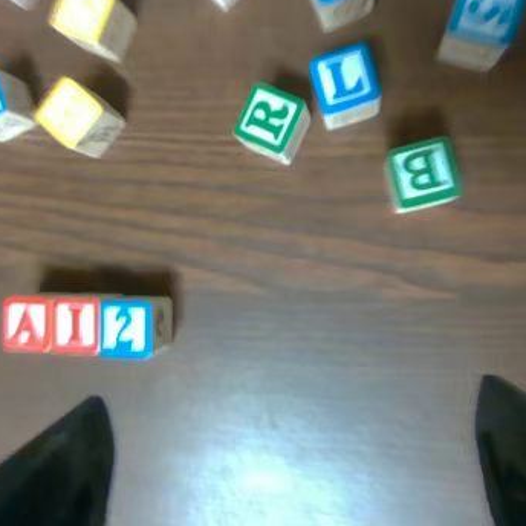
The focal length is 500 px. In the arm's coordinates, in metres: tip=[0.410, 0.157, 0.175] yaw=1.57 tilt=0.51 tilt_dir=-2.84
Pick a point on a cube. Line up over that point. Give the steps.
Cube: at (343, 72)
Going straight down, the gripper lands at: (334, 330)
Offset right in the picture ≈ 0.007 m
Offset up in the picture ≈ 0.133 m
Picture right, in the arm's axes = (cos(yaw), sin(yaw)) = (cos(1.57), sin(1.57)) = (0.001, 1.000)
Picture up, in the arm's axes = (-sin(yaw), cos(yaw)) = (-1.000, 0.001)
Move = offset right × picture right + offset up × picture up = 0.007 × (0.001, 1.000) + 0.133 × (-1.000, 0.001) = (-0.133, 0.007) m
New position = tip + move = (0.410, 0.157) + (-0.133, 0.007) = (0.277, 0.164) m
Distance to move = √((-0.133)² + 0.007²) = 0.133 m
Lined up to begin with (within 0.02 m)? 0.133 ≥ 0.02, so no
